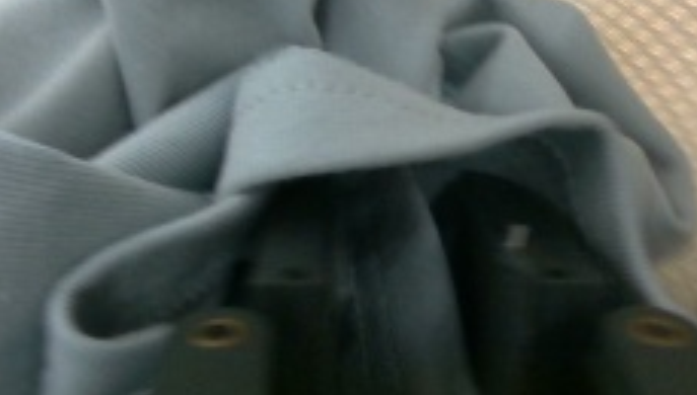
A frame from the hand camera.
### depth of the spot at [503, 177]
9.2 centimeters

### Distance of the spot at [591, 147] from the lens?
9.1 centimeters

### Work out how far the spot at [7, 317] is from the spot at [591, 147].
8.2 centimeters

